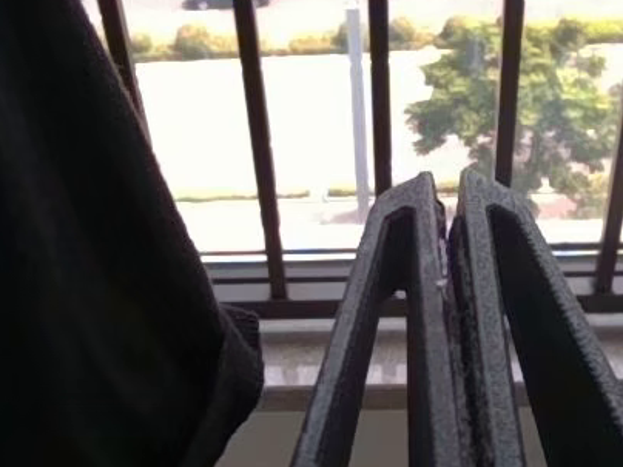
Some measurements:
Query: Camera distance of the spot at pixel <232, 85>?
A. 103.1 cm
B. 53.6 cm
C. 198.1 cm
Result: A
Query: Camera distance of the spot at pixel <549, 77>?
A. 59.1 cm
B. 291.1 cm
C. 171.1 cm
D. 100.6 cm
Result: D
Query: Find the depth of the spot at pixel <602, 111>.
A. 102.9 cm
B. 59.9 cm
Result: A
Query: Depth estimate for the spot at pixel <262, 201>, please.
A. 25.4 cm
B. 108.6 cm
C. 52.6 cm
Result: B
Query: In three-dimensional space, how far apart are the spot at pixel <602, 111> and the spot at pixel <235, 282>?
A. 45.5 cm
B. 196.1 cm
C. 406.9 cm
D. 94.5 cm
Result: A
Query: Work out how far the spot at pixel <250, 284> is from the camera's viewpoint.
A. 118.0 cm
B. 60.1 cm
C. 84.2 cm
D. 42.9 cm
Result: A
